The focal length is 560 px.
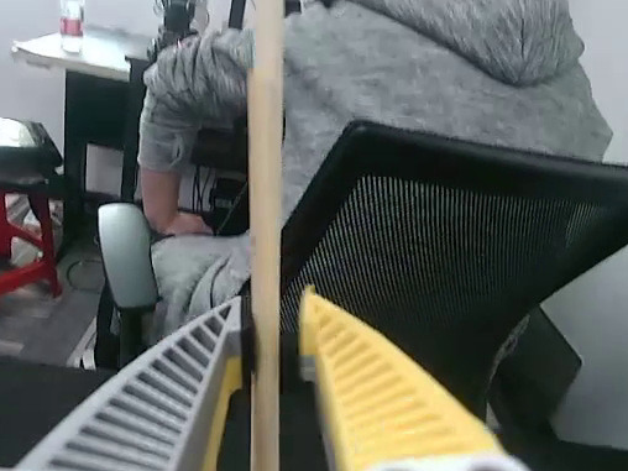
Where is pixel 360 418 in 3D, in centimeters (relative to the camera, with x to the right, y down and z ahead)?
(0.7, 2.9, 9.2)

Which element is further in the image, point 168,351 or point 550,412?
point 550,412

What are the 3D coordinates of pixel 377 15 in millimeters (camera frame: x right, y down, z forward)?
(87, -300, 760)

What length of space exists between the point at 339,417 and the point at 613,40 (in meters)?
1.508

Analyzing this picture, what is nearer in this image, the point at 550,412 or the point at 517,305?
the point at 517,305

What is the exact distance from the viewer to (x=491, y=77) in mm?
726

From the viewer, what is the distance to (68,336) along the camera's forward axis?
1524mm

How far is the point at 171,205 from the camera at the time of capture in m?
0.988

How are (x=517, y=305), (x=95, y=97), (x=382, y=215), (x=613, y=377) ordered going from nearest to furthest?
(x=382, y=215)
(x=517, y=305)
(x=613, y=377)
(x=95, y=97)

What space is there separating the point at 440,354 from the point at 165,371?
59.8cm

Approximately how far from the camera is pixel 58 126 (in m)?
2.183

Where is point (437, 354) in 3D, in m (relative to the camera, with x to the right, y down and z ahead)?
(0.140, 0.135, 0.662)

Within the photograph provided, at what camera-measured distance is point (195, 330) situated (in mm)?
115

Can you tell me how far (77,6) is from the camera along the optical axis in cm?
165.1

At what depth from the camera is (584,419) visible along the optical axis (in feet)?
4.337

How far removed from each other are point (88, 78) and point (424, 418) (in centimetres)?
182.9

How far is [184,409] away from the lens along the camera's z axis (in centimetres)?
9.2

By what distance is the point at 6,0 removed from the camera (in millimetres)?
1979

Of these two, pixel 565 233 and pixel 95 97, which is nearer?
pixel 565 233

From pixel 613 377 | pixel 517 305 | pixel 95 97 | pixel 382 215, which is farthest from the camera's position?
pixel 95 97

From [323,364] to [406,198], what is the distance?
1.187 feet

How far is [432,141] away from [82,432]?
0.356 meters

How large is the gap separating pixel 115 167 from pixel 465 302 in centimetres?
162.8
